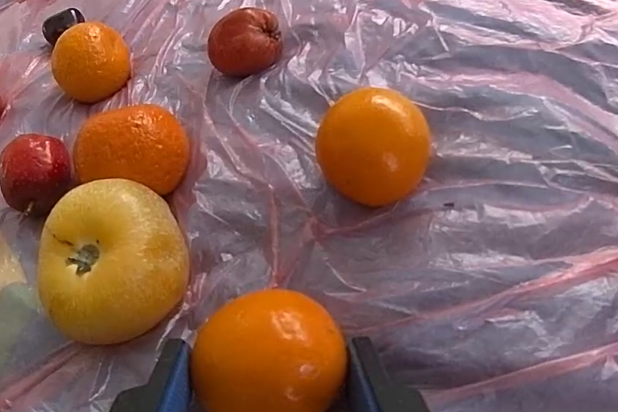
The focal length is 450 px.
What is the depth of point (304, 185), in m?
0.152
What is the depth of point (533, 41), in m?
0.163
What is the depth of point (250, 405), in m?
0.102
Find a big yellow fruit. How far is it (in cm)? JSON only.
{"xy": [111, 259], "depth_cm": 12.4}
